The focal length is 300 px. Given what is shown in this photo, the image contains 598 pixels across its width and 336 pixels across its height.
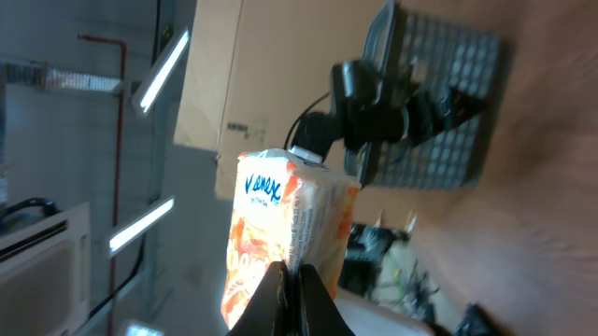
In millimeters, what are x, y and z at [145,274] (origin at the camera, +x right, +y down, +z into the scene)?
(-2160, 1547, 4304)

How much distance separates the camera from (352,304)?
1.586 ft

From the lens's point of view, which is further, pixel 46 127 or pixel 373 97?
pixel 46 127

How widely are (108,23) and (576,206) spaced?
4.116m

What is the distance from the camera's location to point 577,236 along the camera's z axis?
1.404 feet

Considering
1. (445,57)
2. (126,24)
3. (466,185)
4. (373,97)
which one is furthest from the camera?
(126,24)

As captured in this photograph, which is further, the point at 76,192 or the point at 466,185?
the point at 76,192

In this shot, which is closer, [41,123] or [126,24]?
[41,123]

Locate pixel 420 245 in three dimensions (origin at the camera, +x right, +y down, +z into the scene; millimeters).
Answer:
(381, 242, 933)

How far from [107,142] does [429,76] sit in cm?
405.7

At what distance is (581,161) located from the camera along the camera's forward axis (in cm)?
43.9

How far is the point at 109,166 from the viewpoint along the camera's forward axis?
3820 mm

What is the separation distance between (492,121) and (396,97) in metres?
0.311

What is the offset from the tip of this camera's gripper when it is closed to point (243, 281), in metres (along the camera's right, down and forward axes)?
(-0.020, 0.008, 0.018)

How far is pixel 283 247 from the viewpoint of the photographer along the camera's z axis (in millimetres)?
94

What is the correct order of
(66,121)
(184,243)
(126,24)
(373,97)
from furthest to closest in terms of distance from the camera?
(184,243) > (126,24) > (66,121) > (373,97)

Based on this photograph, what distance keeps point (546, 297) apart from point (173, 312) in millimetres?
4897

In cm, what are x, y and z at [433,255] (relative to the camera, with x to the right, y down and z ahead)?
(38.1, 24.7, 84.2)

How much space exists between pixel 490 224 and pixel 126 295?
478.0cm

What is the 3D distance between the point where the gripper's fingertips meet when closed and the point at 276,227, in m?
0.017

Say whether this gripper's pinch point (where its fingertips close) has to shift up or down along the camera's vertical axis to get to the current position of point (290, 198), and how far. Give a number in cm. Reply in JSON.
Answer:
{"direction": "up", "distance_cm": 2.5}

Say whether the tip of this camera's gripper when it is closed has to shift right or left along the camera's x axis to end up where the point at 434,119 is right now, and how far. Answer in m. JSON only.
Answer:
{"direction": "right", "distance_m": 0.205}

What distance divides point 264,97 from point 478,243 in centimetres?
70.9

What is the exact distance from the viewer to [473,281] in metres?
0.646

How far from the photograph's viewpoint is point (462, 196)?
2.413 feet

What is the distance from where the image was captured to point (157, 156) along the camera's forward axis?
3.972 metres

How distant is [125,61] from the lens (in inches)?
140.28
